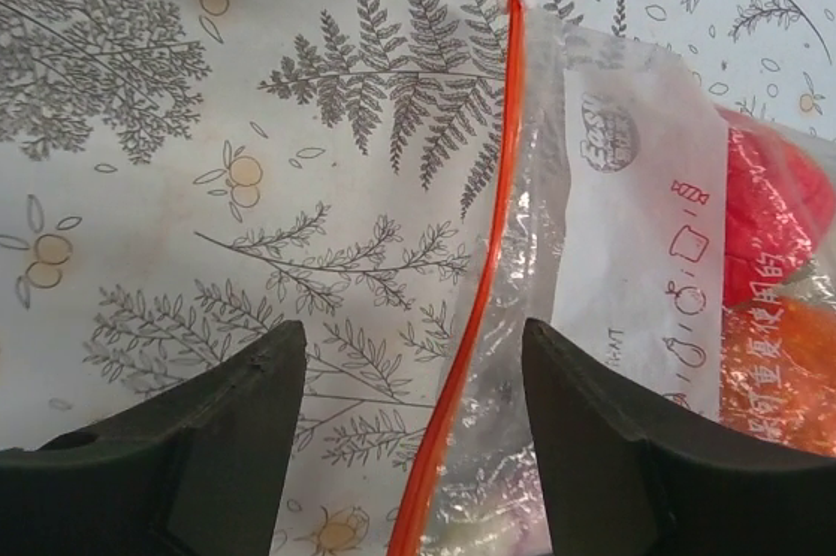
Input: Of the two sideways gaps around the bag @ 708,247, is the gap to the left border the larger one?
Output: yes
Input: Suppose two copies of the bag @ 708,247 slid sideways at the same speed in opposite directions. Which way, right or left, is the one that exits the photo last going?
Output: left
